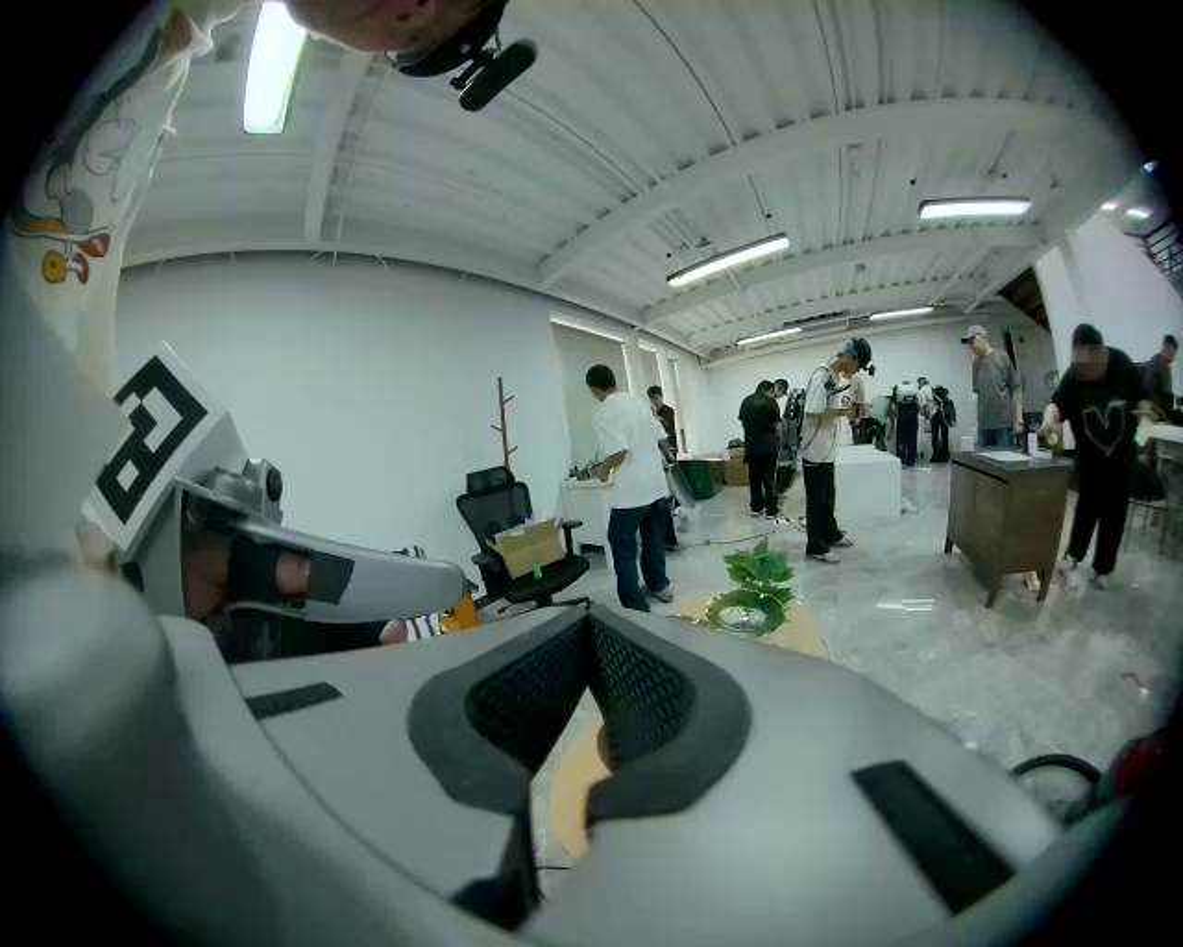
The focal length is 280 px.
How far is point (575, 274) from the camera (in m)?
2.604
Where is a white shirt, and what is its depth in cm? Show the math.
Position in the image: (621, 422)
Edges: (620, 393), (646, 503)
Size in the image = √((646 - 620)² + (503 - 393)²) = 113 px
Physical size ≈ 62.6 cm
Distance from the camera = focal length × physical size / size in the image = 280 × 62.6 / 113 = 155.1 cm
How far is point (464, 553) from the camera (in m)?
1.902
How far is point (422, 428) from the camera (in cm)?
177.1
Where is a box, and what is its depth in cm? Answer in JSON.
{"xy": [531, 544], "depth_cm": 155.3}
